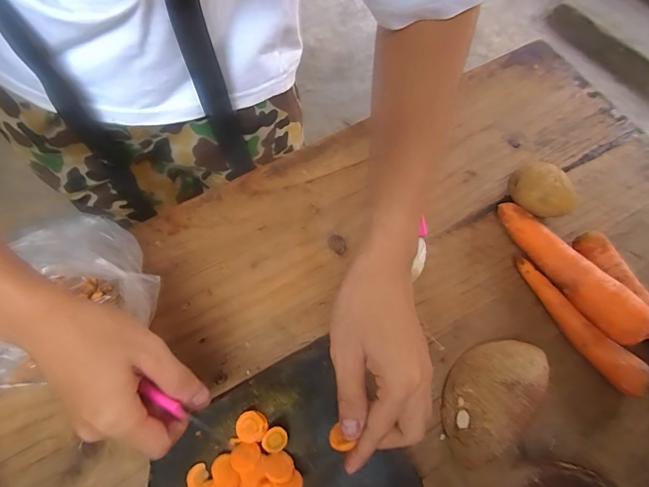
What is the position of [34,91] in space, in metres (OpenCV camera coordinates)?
(-0.280, -0.147, 0.376)

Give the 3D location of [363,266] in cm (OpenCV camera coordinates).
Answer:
(2.7, 1.6, 26.7)

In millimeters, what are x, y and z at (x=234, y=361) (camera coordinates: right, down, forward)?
(-81, 107, 347)

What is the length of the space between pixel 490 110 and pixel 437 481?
403 mm

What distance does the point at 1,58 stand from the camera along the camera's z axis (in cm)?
35.3

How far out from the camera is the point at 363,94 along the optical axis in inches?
61.42

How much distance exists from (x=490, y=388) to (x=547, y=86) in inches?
15.91

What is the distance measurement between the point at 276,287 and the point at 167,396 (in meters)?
0.137

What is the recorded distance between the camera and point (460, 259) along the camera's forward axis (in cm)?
38.8

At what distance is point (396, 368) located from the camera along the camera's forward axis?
0.247 m

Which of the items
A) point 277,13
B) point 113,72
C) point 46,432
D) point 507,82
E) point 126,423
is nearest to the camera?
point 126,423

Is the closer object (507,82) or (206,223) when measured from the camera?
(206,223)

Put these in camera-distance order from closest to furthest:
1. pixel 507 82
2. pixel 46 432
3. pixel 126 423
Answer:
pixel 126 423, pixel 46 432, pixel 507 82

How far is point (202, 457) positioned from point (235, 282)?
14.9 centimetres

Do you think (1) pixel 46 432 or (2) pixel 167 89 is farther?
(2) pixel 167 89

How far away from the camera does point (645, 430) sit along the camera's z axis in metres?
0.327

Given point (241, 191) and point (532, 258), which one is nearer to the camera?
point (532, 258)

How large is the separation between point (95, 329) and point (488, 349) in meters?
0.308

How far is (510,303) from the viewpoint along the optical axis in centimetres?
37.2

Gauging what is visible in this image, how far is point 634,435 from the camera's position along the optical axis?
1.066ft

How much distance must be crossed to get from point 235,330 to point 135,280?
3.85 inches

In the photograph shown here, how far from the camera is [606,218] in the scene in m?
0.412

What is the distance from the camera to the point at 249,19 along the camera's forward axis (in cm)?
40.9
